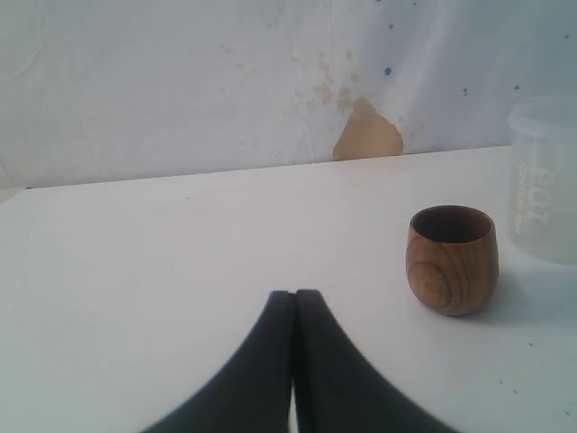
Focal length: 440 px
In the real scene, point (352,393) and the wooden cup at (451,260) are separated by 0.30 metres, point to point.
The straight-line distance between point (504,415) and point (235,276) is 0.27 metres.
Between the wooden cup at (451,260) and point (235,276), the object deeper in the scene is point (235,276).
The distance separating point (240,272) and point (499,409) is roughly 0.27 metres.
